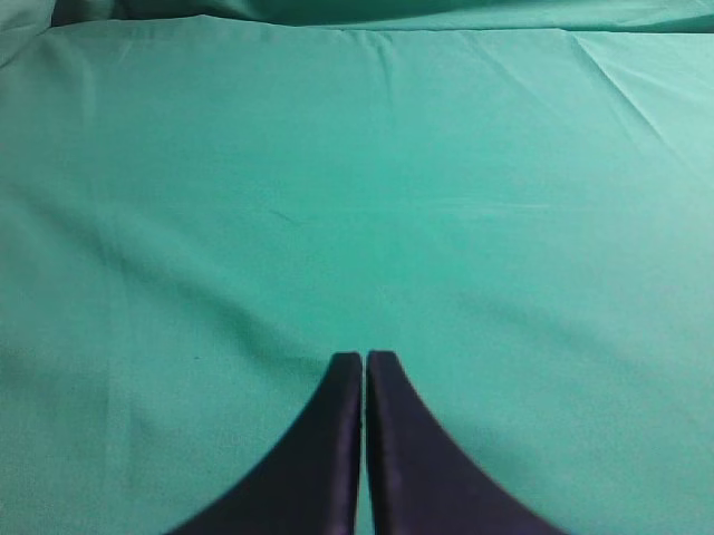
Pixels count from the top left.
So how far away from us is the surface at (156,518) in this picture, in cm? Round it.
22 cm
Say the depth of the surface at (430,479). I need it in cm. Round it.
7 cm
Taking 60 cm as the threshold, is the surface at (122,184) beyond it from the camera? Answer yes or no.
No
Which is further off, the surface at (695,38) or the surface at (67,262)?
The surface at (695,38)
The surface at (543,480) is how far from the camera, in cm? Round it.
23 cm
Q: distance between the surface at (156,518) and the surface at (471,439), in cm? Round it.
14 cm
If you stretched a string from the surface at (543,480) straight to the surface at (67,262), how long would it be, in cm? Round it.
27 cm
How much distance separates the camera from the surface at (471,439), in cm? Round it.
24 cm
